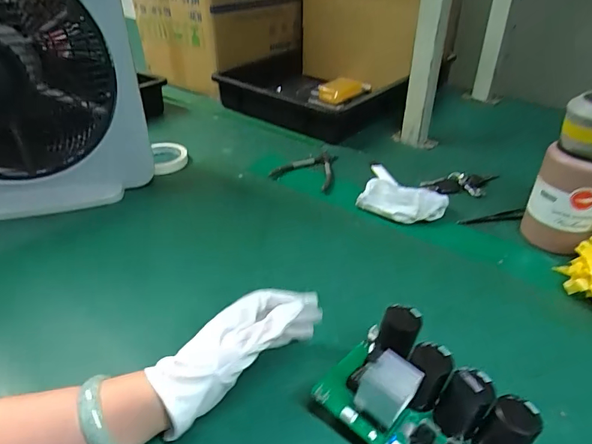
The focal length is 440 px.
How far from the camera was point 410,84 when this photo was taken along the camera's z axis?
831mm

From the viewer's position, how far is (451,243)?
2.027 feet

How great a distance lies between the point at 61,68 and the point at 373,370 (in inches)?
21.52

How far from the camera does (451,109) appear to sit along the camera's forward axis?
1034mm

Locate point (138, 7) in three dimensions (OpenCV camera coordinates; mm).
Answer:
(-368, -500, 1015)

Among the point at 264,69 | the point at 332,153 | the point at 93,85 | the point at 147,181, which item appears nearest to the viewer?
the point at 93,85

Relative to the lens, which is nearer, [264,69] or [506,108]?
[506,108]

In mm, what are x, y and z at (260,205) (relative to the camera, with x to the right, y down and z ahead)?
(-57, -26, 686)

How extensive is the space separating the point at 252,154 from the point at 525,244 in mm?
489

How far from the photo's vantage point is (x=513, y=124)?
0.964 m

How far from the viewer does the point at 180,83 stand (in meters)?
1.150

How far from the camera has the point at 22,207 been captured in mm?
655

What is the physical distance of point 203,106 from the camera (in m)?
1.008

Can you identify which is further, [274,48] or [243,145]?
[274,48]

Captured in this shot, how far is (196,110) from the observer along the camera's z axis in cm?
99.6

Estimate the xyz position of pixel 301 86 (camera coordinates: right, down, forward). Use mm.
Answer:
(14, -348, 1120)

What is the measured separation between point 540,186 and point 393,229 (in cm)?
20.0

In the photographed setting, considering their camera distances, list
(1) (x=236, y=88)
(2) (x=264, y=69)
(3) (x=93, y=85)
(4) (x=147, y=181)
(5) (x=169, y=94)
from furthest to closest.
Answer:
(2) (x=264, y=69) > (5) (x=169, y=94) > (1) (x=236, y=88) > (4) (x=147, y=181) > (3) (x=93, y=85)

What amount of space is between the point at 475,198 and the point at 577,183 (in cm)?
17.5

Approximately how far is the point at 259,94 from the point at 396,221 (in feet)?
1.455

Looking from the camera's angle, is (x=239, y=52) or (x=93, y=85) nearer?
(x=93, y=85)

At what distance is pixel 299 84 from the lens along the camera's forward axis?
112.4 cm

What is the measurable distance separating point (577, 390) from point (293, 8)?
0.990 metres
